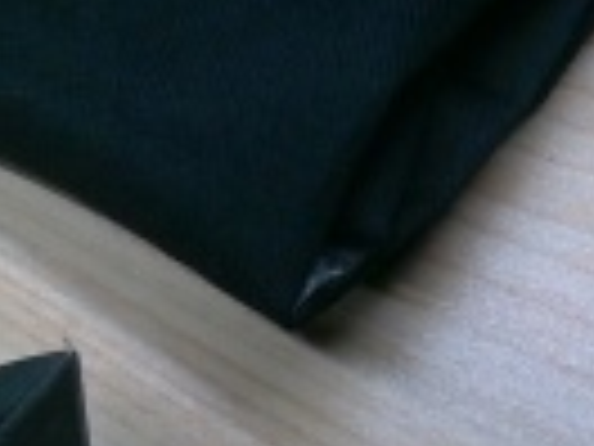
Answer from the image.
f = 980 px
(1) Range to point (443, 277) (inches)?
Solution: Approximately 4.3 in.
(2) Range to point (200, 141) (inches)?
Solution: Approximately 4.1 in.
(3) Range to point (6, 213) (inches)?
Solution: Approximately 4.8 in.
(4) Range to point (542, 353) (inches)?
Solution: Approximately 4.1 in.
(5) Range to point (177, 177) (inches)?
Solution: Approximately 4.1 in.
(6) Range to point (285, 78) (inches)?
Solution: Approximately 4.2 in.
